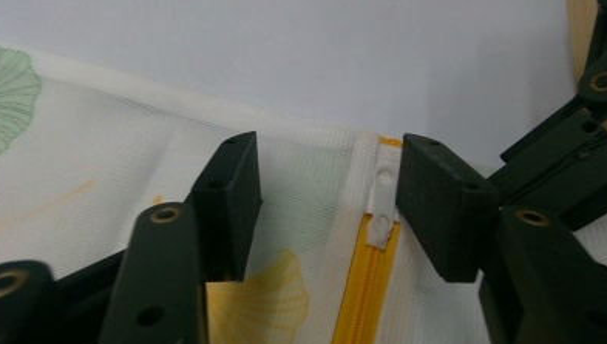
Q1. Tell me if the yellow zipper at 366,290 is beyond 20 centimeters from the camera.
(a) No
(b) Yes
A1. (a) No

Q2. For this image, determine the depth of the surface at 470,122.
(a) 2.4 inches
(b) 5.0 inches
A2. (b) 5.0 inches

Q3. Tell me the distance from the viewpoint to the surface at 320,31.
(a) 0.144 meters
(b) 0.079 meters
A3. (a) 0.144 meters

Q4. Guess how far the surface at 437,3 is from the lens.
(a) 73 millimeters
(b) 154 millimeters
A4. (b) 154 millimeters

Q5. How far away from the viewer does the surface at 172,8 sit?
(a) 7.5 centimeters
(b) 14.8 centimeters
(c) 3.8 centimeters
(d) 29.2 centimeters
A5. (b) 14.8 centimeters

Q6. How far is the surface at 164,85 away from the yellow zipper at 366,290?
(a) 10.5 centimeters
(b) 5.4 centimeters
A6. (a) 10.5 centimeters

